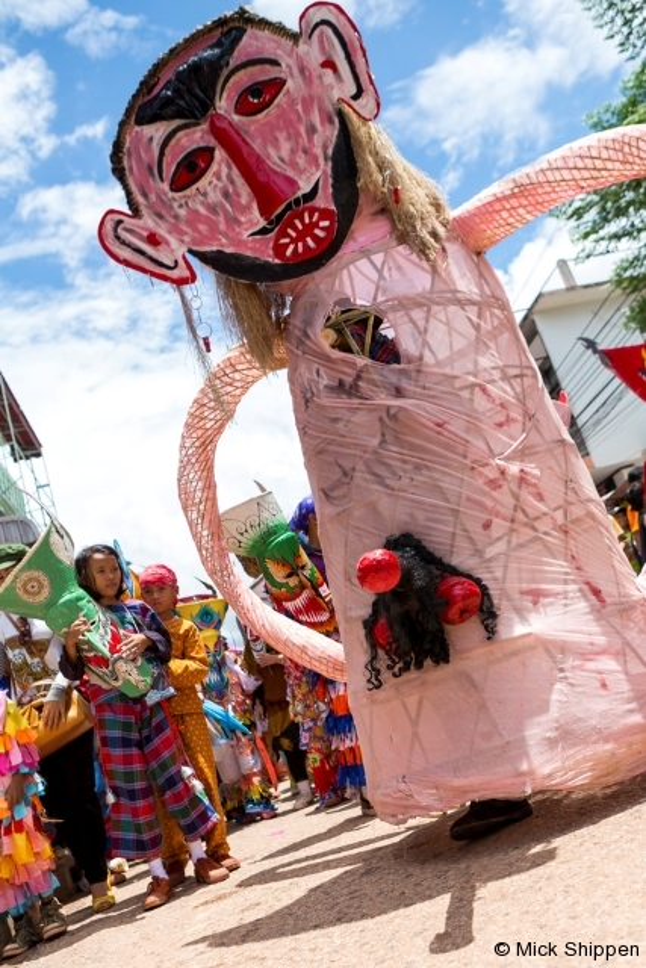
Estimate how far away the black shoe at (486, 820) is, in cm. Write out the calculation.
Edges: (449, 831), (532, 807)
Physical size parallel to the image plane ≈ 28.2 cm
Apparent size = √((532 − 449)² + (831 − 807)²) = 86 px
Focal length ≈ 1090 px
Depth = focal length × physical size ÷ apparent size = 1090 × 28.2 ÷ 86 = 357.4 cm
